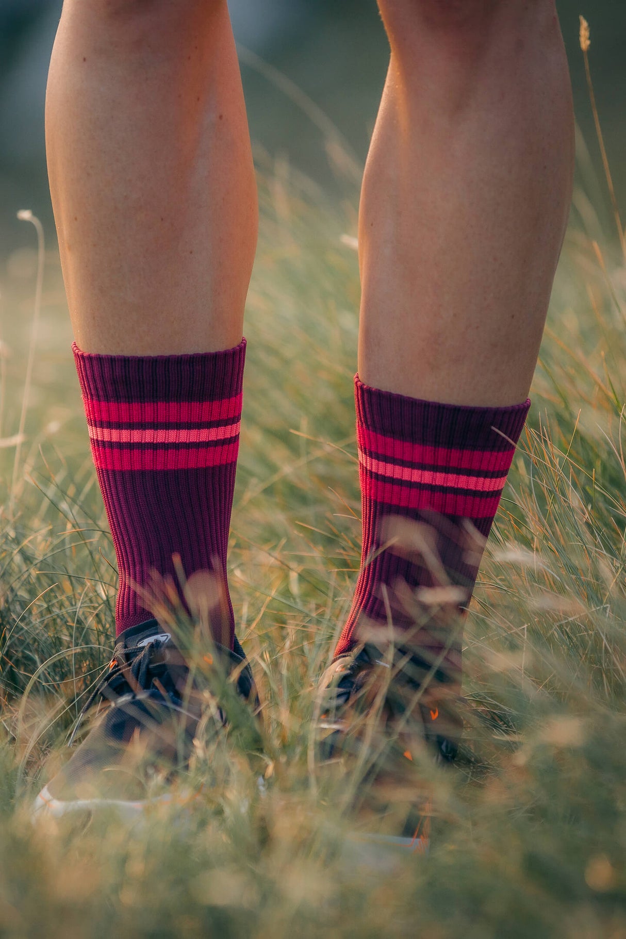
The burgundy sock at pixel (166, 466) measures 7.8 cm across.
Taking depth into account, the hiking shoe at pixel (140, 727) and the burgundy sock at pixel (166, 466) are 14.5 cm apart.
